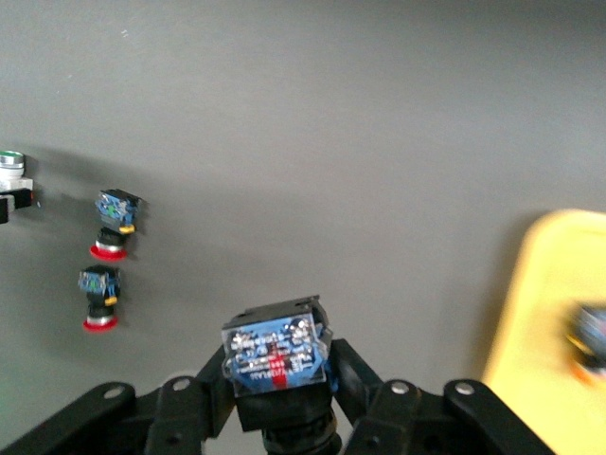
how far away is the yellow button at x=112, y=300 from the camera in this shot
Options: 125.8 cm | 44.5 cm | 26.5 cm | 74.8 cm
44.5 cm
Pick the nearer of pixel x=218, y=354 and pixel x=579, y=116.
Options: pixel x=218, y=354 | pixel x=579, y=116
pixel x=218, y=354
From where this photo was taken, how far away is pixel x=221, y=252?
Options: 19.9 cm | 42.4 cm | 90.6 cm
42.4 cm
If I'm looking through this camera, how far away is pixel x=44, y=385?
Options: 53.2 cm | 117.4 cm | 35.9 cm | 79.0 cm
53.2 cm
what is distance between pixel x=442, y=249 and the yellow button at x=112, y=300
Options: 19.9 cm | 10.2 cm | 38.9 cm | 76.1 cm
38.9 cm
